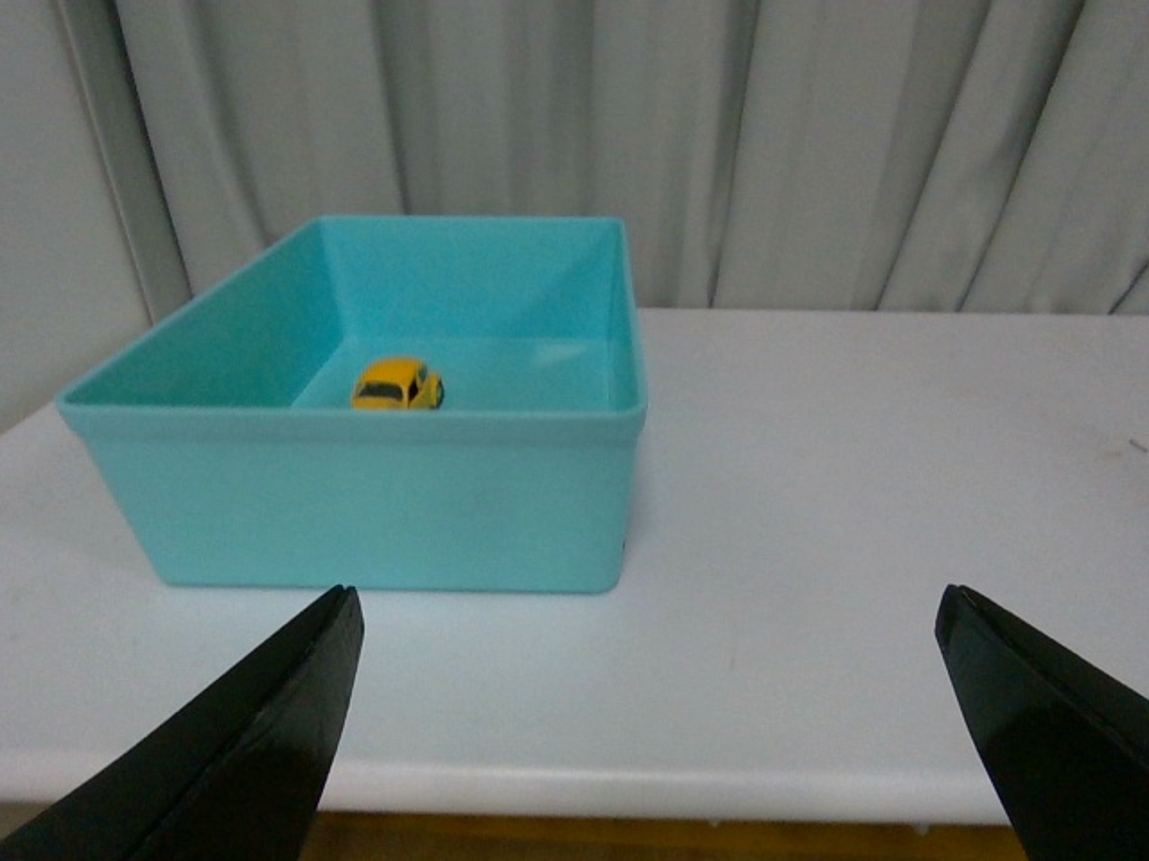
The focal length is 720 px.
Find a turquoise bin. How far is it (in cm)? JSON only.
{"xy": [386, 513], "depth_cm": 32.5}
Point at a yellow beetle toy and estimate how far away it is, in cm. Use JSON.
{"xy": [397, 384], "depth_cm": 47.3}
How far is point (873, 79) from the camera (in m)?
0.56
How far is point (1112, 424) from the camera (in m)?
0.53
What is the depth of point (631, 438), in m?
0.30
